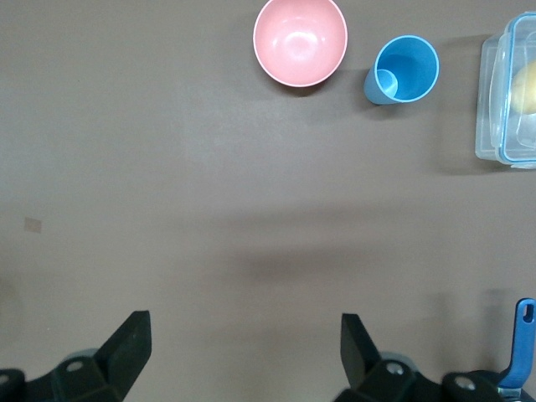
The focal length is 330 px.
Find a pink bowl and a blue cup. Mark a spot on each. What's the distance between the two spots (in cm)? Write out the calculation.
Pink bowl: at (300, 35), depth ≈ 50.1 cm
Blue cup: at (403, 74), depth ≈ 49.4 cm
Difference across the image ≈ 17.0 cm
Depth difference = 50.1 − 49.4 = 0.7 cm
Distance = √(difference across the image² + depth difference²) = √(17.0² + 0.7²) = 17.0 cm
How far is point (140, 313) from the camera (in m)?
0.14
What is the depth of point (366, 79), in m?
0.50
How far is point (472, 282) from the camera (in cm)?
56.2
